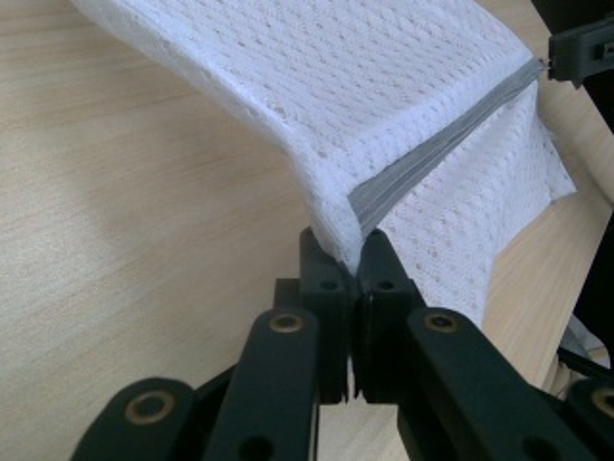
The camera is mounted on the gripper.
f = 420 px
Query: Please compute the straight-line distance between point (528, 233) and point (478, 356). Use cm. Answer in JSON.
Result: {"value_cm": 22.6}
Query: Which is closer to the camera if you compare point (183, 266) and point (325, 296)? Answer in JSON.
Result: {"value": "point (325, 296)"}
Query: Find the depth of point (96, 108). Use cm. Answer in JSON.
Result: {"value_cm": 11.8}
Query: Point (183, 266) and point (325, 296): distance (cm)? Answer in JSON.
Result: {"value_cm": 5.6}
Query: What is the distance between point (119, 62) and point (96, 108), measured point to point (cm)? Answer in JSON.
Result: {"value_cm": 2.0}
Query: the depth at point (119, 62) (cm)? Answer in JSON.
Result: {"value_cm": 12.7}
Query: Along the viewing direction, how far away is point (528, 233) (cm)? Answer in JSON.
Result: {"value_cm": 25.7}
